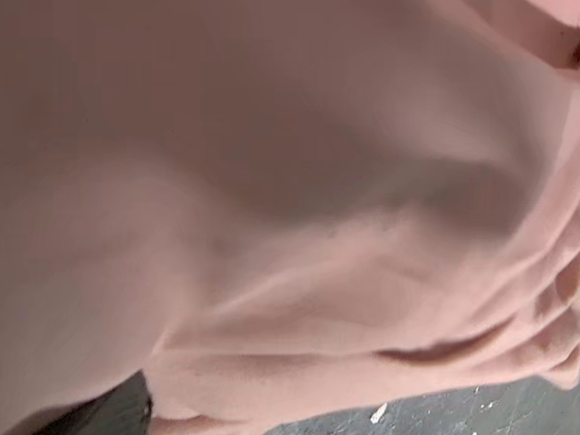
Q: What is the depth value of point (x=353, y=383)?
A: Maybe 0.135 m.
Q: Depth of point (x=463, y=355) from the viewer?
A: 0.153 m or so.
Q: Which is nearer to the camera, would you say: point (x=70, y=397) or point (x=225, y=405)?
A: Point (x=70, y=397) is nearer the lens.
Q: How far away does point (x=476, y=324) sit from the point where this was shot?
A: Its depth is about 0.146 m.
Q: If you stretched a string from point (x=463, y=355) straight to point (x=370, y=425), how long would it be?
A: Around 0.048 m.
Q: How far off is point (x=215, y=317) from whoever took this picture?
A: Around 0.106 m.
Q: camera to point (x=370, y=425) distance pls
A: About 0.186 m from the camera.
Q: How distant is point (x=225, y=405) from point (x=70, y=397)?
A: Around 0.033 m.
